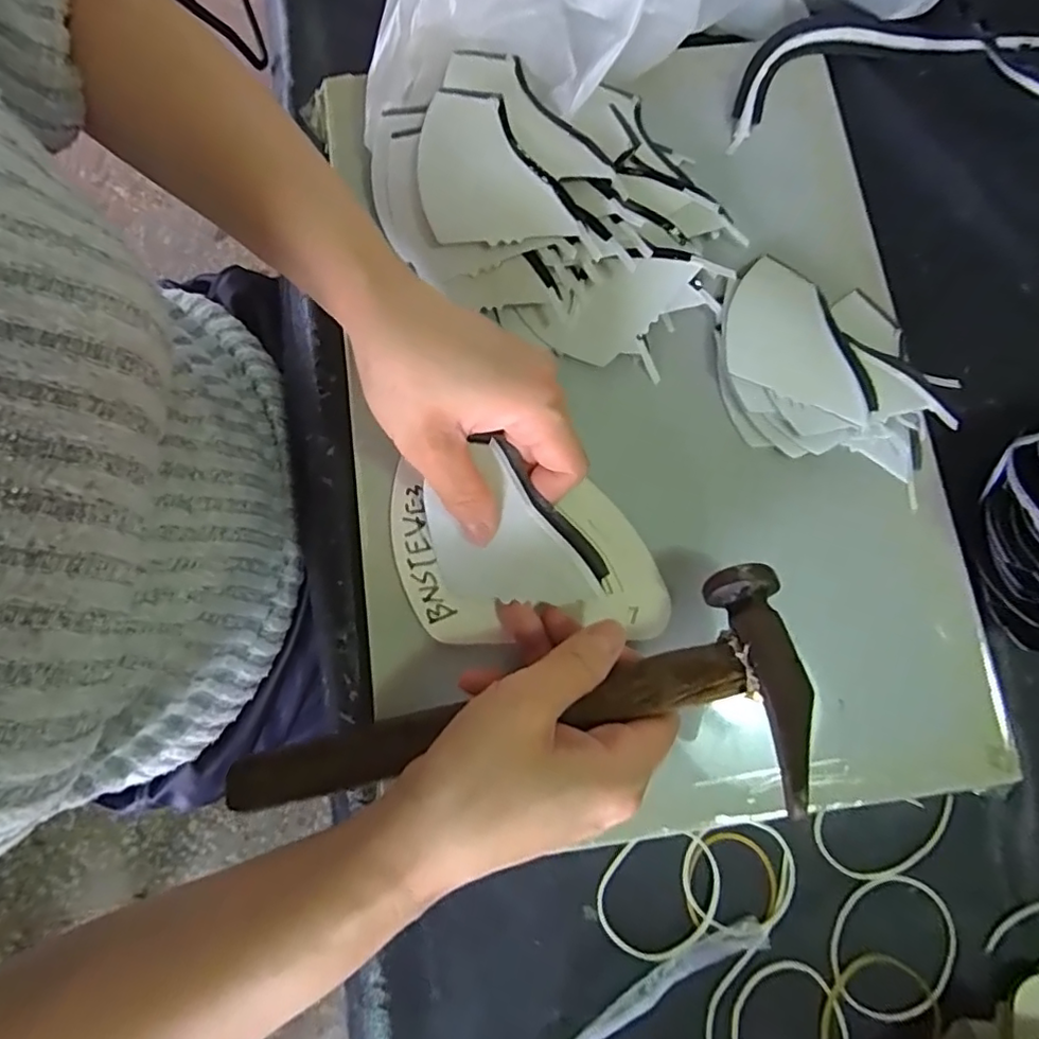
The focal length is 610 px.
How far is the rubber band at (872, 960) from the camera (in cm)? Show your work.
Edge pixels: (892, 873), (892, 1024)
Physical size across the line of sight ~ 6.9 cm
Apparent size = 1024 - 873 = 151 px
Depth = focal length * physical size / apparent size = 610 * 6.9 / 151 = 27.9 cm
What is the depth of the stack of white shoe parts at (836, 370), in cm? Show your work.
Edge pixels: (715, 330), (957, 425)
Physical size across the line of sight ~ 13.0 cm
Apparent size = sqrt((957 - 715)**2 + (425 - 330)**2) = 260 px
Depth = focal length * physical size / apparent size = 610 * 13.0 / 260 = 30.5 cm
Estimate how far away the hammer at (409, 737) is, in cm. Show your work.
Edge pixels: (227, 774), (809, 781)
Physical size across the line of sight ~ 23.5 cm
Apparent size = sqrt((809 - 227)**2 + (781 - 774)**2) = 582 px
Depth = focal length * physical size / apparent size = 610 * 23.5 / 582 = 24.6 cm
